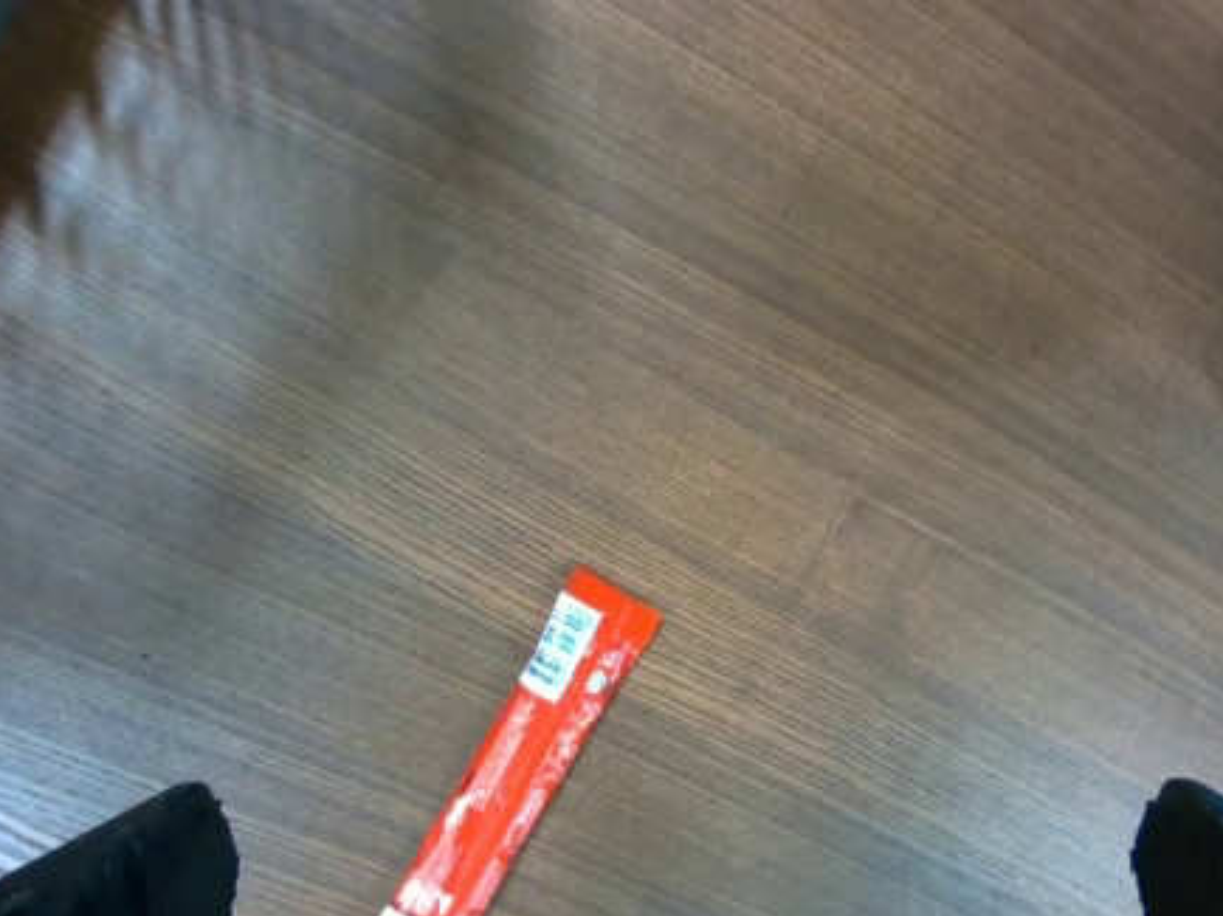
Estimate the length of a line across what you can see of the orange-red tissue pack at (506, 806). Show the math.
Real span ≈ 2.8 cm
Edge pixels: (461, 780), (534, 823)
Span in the image = √((534 - 461)² + (823 - 780)²) = 85 px
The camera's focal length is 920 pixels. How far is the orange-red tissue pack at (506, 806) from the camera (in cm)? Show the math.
Depth = focal length · real span / span in the image = 920 · 2.8 / 85 = 30.3 cm
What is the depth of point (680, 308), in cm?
32.1
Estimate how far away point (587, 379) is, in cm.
31.4
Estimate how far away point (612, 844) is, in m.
0.32
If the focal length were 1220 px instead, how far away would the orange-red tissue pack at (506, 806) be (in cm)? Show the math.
Depth = focal length · real span / span in the image = 1220 · 2.8 / 85 = 40.2 cm
